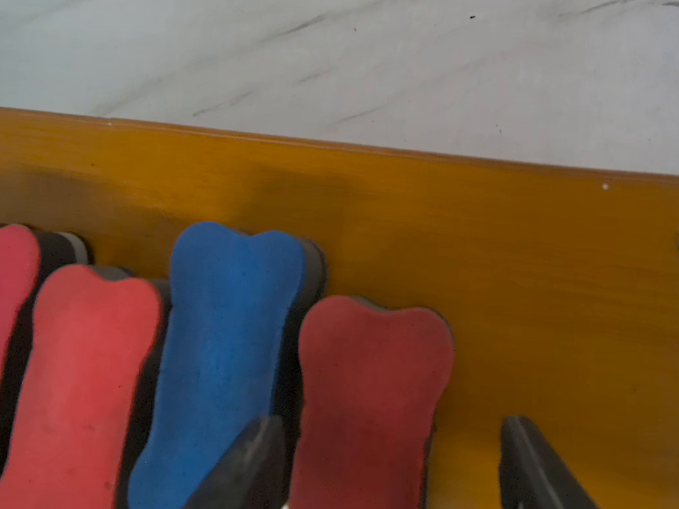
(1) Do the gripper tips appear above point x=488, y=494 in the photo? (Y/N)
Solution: Y
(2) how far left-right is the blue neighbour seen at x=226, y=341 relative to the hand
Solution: 4.2 cm to the left
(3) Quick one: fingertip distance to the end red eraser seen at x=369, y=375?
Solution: approximately 1.4 cm
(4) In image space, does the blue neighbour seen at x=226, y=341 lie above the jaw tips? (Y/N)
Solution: Y
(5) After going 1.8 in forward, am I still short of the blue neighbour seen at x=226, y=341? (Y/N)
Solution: N
